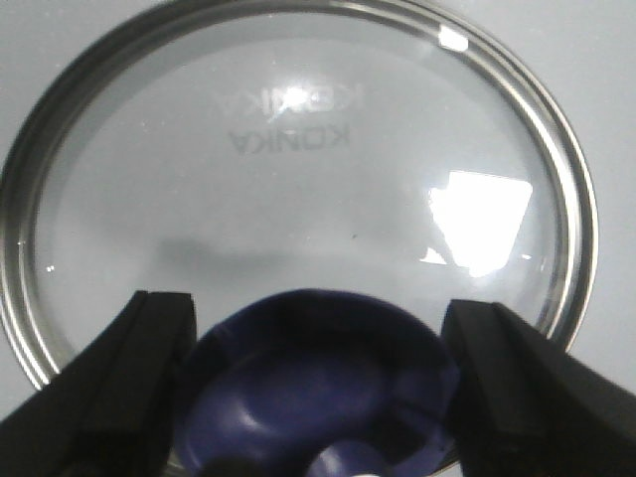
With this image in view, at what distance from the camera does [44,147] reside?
0.452 feet

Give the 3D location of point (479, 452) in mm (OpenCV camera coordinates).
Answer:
(27, 39, 82)

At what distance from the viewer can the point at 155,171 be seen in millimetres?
143

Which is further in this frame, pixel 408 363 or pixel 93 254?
pixel 93 254

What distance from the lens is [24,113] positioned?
0.444 feet

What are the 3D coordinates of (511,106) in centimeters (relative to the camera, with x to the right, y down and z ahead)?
(5.6, -3.2, 14.2)

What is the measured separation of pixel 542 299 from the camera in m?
0.165

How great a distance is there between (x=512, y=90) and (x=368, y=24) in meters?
0.045

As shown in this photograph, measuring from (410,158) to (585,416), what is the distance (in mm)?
87

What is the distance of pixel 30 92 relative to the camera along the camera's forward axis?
0.438 ft

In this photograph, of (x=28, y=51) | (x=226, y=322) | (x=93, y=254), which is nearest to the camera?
(x=226, y=322)

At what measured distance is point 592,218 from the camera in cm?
15.2

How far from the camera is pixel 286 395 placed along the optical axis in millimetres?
93

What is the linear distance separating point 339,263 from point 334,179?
2.8cm

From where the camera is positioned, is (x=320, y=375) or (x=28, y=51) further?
(x=28, y=51)

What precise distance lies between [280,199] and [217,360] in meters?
0.064

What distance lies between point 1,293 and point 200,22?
102mm

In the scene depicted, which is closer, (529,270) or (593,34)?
(593,34)

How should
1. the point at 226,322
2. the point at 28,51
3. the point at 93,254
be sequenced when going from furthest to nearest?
the point at 93,254, the point at 28,51, the point at 226,322

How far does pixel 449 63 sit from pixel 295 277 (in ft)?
0.259

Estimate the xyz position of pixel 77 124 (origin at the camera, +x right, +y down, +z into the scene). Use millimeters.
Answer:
(-67, -26, 137)

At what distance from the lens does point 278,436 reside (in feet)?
0.302

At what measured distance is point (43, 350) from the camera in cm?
15.5
